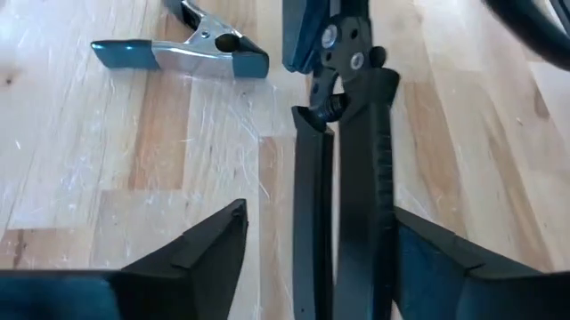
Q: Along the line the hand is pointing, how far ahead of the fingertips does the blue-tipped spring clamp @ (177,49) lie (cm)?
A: 9.2 centimeters
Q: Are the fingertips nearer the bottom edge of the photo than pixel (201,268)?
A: no
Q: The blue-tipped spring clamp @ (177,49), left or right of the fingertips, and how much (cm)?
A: 7.7 centimeters to the left
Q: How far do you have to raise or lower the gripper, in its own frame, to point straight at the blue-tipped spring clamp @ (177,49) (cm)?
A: 6.1 centimeters up
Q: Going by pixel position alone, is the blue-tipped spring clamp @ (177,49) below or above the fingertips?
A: above
